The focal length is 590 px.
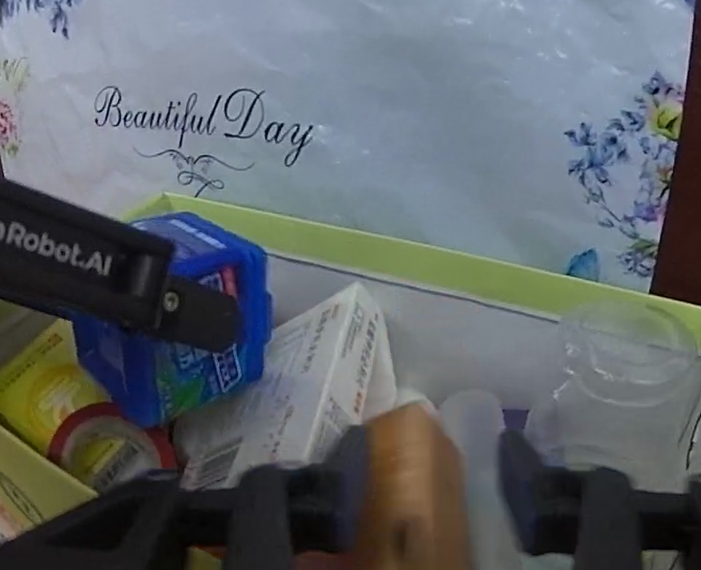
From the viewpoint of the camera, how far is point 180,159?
12.63 inches

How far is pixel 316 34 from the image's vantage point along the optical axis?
0.796 ft

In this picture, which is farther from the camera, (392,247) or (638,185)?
(392,247)

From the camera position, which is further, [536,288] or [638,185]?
[536,288]

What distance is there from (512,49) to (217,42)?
147mm

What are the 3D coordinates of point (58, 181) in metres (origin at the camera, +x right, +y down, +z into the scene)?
(-0.216, -0.075, 0.398)

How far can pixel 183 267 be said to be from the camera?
18.2cm

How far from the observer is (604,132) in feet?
0.647

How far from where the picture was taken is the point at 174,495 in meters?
0.083

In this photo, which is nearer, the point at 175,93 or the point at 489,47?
the point at 489,47

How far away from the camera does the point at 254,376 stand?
0.205m

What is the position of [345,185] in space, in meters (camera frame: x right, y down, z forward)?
(-0.003, -0.044, 0.266)

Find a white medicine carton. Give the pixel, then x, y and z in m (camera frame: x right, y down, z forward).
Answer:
[310,402], at (-0.013, 0.036, 0.180)

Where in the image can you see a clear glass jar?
(630, 377)

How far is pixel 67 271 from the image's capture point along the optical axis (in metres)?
0.108

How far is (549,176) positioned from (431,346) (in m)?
0.090

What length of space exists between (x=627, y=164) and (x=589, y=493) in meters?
0.152

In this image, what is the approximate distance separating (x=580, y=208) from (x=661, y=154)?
0.038 metres

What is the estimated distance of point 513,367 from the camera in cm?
24.2
